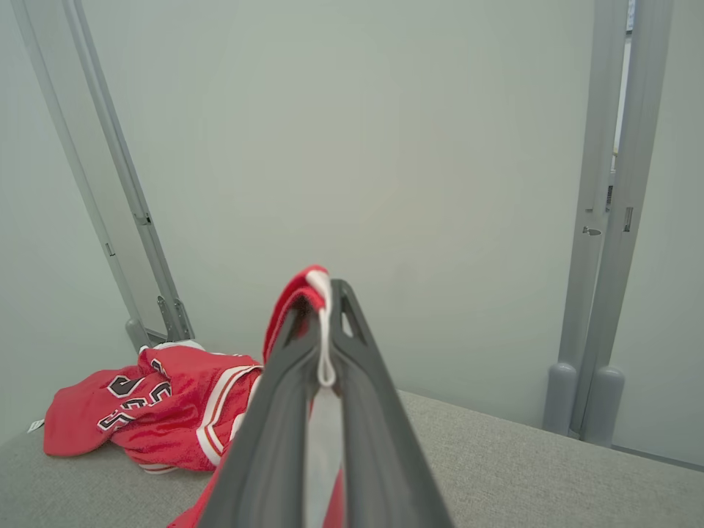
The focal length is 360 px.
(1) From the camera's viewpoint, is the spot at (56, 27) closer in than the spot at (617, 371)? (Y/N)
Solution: N
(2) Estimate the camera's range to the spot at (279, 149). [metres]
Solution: about 0.649 m
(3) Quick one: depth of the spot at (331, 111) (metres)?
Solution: about 0.586 m
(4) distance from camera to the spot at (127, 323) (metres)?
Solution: about 0.838 m
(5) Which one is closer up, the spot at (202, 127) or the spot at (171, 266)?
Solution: the spot at (202, 127)
